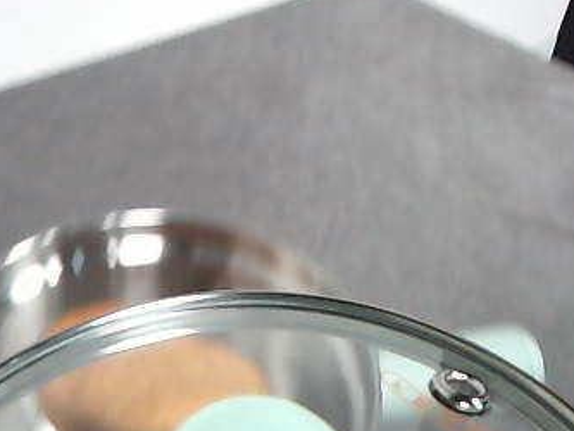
Q: Distance from camera: which is greater, pixel (271, 214) or pixel (443, 73)?
A: pixel (443, 73)
Q: Straight-line distance, pixel (200, 352) to pixel (23, 295)? I need it in metres. Leave out the unit.
A: 0.15
Q: Depth estimate for pixel (450, 256), please. I need it in metres. Leave out the unit.
A: 0.57
Q: Distance of pixel (200, 352) from the lens? I need it in metres. Leave out the unit.
A: 0.18
